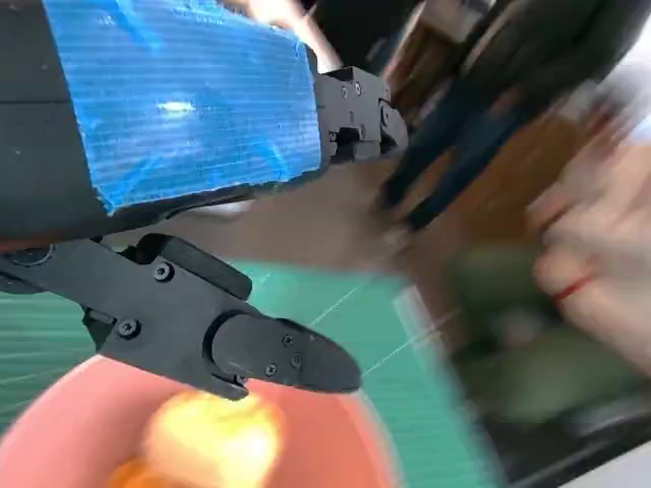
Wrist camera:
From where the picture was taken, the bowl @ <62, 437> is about 19.7 cm away.
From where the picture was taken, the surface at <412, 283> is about 185.2 cm away.
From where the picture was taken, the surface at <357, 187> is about 237.6 cm away.
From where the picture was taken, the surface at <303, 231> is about 181.3 cm away.
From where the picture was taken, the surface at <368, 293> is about 51.6 cm away.
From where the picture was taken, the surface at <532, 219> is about 189.8 cm away.
